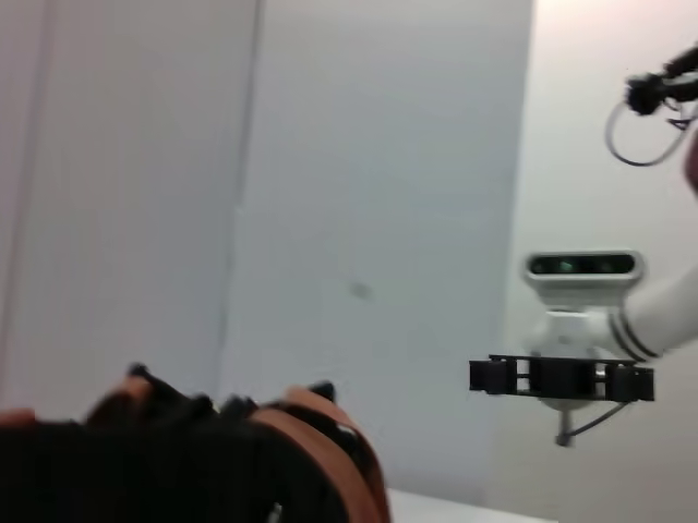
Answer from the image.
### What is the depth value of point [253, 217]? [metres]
0.987 m

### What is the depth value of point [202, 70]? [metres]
0.866 m

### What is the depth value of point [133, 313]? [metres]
0.784 m

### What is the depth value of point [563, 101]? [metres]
1.612 m

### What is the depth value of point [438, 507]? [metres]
0.869 m

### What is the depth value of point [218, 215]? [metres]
0.929 m

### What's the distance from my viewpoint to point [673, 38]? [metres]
1.551 m

